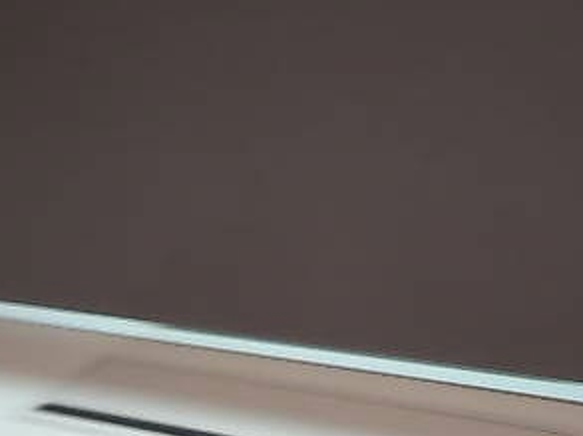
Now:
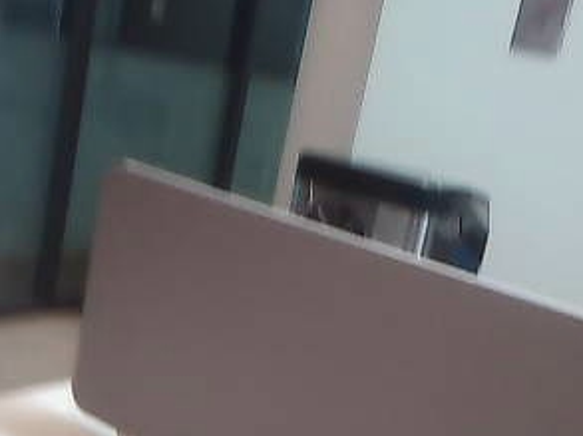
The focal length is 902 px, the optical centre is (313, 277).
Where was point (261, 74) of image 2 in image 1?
out of view
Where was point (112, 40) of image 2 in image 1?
out of view
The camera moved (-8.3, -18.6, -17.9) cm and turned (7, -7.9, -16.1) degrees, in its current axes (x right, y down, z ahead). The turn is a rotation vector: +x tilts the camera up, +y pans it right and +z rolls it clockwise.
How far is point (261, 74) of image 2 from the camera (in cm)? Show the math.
Match in image 1: out of view, so can't triangulate
Depth ≈ 425.6 cm
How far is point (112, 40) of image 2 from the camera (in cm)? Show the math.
Match in image 1: out of view, so can't triangulate
Depth ≈ 372.6 cm
